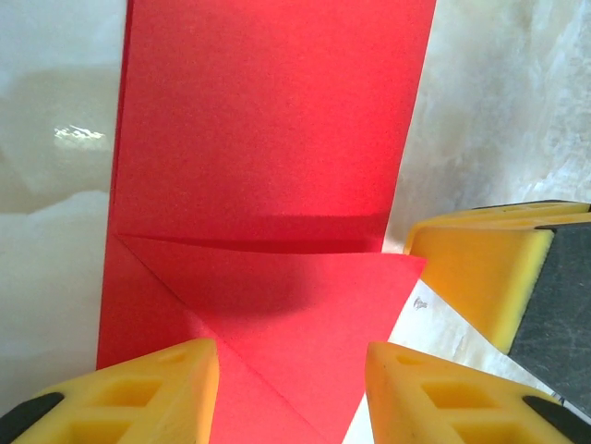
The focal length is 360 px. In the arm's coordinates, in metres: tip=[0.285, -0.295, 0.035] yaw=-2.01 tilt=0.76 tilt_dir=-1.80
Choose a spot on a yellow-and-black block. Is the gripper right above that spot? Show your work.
Yellow-and-black block: at (510, 265)
Where the gripper would land: (243, 323)
Error right in the image ≈ 0.037 m
Error up in the image ≈ 0.027 m
Image right, in the arm's axes = (cos(yaw), sin(yaw)) = (cos(-2.01), sin(-2.01)) = (-0.425, -0.905)
Image up, in the arm's axes = (-sin(yaw), cos(yaw)) = (0.905, -0.425)
Move = error right · image right + error up · image up = 0.037 · (-0.425, -0.905) + 0.027 · (0.905, -0.425) = (0.009, -0.045) m
Target = tip + move = (0.285, -0.295) + (0.009, -0.045) = (0.294, -0.340) m
Distance to move = √(0.009² + (-0.045)²) = 0.046 m
Lined up (within 0.02 m)? 0.046 ≥ 0.02, so no
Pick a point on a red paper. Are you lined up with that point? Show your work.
Red paper: at (265, 113)
Where the gripper would land: (243, 323)
Error right in the image ≈ 0.009 m
Error up in the image ≈ 0.061 m
Image right, in the arm's axes = (cos(yaw), sin(yaw)) = (cos(-2.01), sin(-2.01)) = (-0.425, -0.905)
Image up, in the arm's axes = (-sin(yaw), cos(yaw)) = (0.905, -0.425)
Move = error right · image right + error up · image up = 0.009 · (-0.425, -0.905) + 0.061 · (0.905, -0.425) = (0.051, -0.034) m
Target = tip + move = (0.285, -0.295) + (0.051, -0.034) = (0.336, -0.329) m
Distance to move = √(0.051² + (-0.034)²) = 0.061 m
Lined up (within 0.02 m)? 0.061 ≥ 0.02, so no
